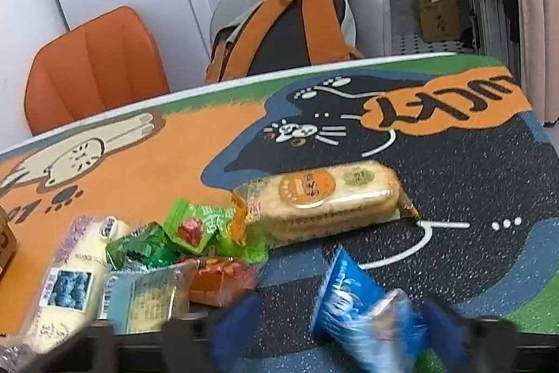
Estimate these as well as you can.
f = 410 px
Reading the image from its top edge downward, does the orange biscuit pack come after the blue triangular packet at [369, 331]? no
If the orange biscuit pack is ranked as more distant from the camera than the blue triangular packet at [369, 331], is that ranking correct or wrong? correct
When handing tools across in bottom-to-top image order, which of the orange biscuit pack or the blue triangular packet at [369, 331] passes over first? the blue triangular packet
